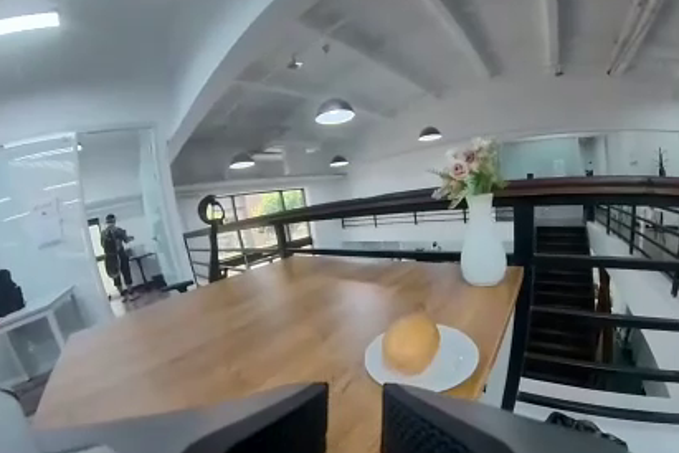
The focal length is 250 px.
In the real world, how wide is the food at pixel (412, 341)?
About 7.8 cm.
